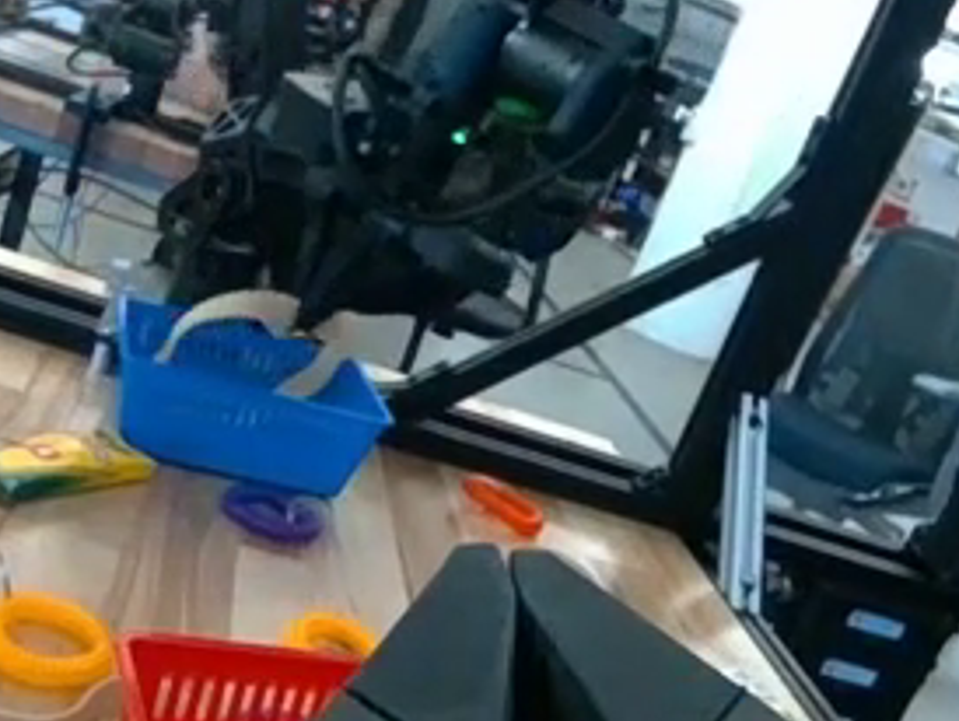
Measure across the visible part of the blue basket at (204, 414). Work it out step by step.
Actual size ~ 14.1 cm
Opposite edges: (125, 375), (381, 433)
Apparent size = sqrt((381 - 125)**2 + (433 - 375)**2) = 262 px
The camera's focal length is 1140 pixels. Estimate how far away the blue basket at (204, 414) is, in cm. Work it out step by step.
Depth = focal length * actual size / apparent size = 1140 * 14.1 / 262 = 61.4 cm
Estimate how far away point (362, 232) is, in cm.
62.1
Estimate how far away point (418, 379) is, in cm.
75.3
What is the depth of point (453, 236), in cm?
60.6
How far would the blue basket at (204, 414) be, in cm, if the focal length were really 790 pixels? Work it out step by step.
Depth = focal length * actual size / apparent size = 790 * 14.1 / 262 = 42.5 cm
